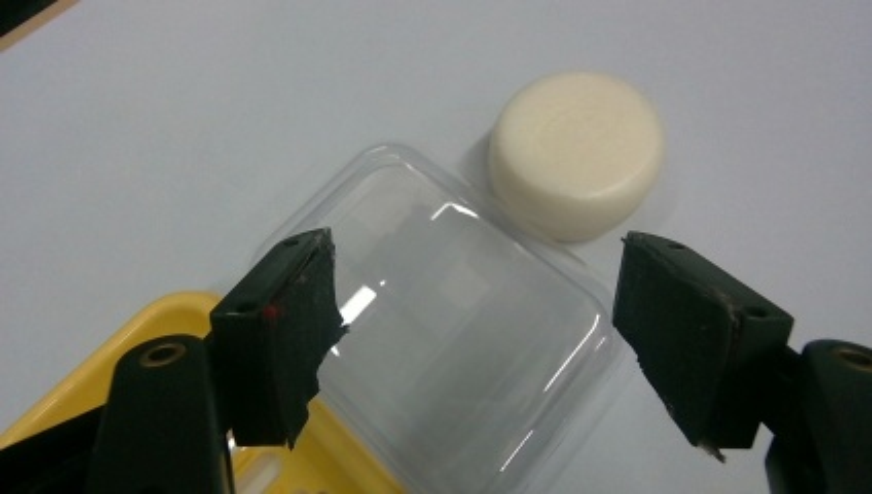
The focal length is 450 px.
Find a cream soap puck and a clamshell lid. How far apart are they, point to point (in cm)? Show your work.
Cream soap puck: pixel (576, 155), depth ≈ 16.4 cm
Clamshell lid: pixel (453, 340), depth ≈ 17.7 cm
Offset across the image ≈ 8.4 cm
Depth offset = 17.7 - 16.4 = 1.3 cm
Total distance = √(offset across the image² + depth offset²) = √(8.4² + 1.3²) = 8.5 cm
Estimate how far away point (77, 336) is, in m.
0.196
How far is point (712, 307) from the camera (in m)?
0.071
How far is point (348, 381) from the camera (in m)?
0.176
